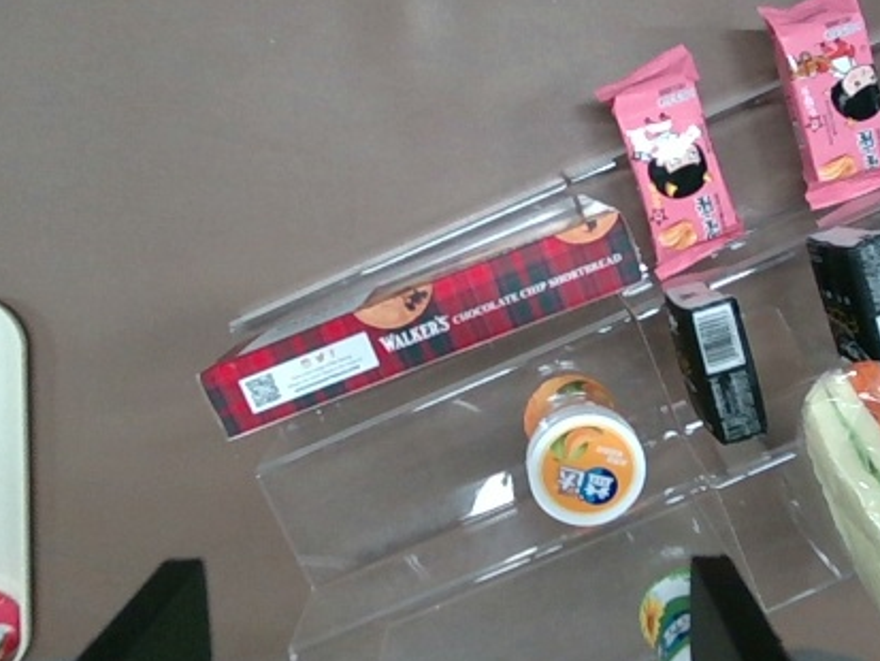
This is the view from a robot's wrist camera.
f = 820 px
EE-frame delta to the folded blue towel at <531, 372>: not visible
fingertip offset to the small dark cartons at <874, 301>: right 7.4 in, up 0.5 in and forward 9.9 in
